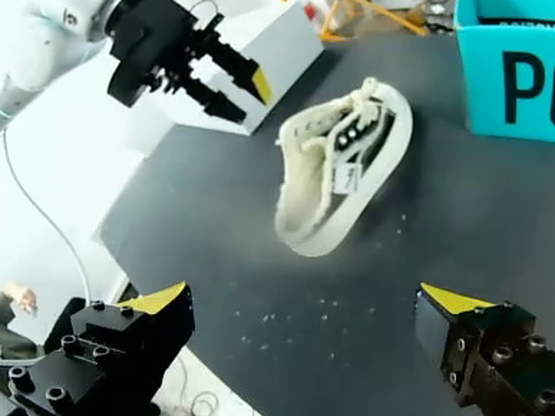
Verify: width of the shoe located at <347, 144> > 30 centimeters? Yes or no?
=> No
